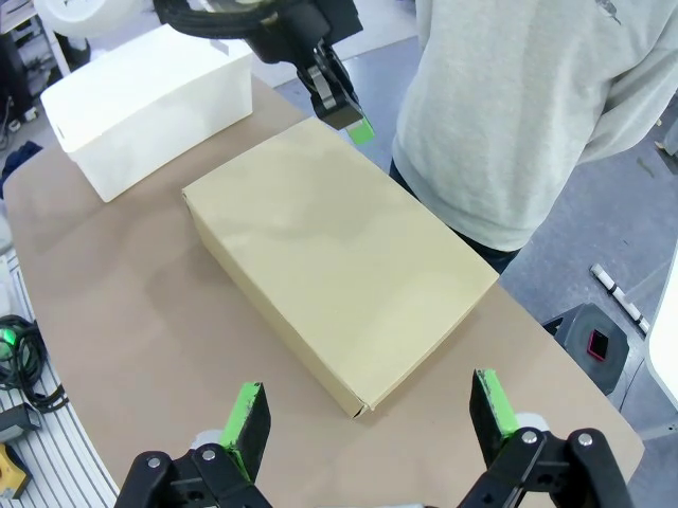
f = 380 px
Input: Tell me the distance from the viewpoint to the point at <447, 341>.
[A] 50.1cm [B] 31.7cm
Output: A
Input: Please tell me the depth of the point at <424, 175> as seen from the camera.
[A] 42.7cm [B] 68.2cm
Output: B
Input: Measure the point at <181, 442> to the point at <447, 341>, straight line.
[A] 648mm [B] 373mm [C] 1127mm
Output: B
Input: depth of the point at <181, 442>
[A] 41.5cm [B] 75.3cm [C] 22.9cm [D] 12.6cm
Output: A
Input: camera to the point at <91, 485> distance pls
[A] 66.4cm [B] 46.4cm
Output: B
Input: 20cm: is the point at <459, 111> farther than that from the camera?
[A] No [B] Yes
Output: B
